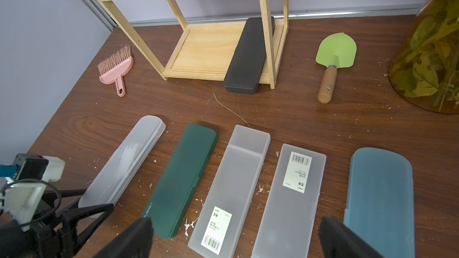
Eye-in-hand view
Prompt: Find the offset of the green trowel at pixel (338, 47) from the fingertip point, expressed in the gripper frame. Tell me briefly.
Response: Estimate: 233 millimetres right, 53 millimetres up and 361 millimetres forward.

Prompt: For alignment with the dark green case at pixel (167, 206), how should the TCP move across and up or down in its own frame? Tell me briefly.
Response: It's 114 millimetres left and 185 millimetres down.

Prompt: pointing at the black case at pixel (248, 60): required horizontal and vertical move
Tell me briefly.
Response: Approximately 41 millimetres right and 29 millimetres up.

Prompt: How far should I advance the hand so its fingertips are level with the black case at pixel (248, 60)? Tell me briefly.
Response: 358 millimetres in the pointing direction.

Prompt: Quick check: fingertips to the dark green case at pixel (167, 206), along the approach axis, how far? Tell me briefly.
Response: Around 173 millimetres forward.

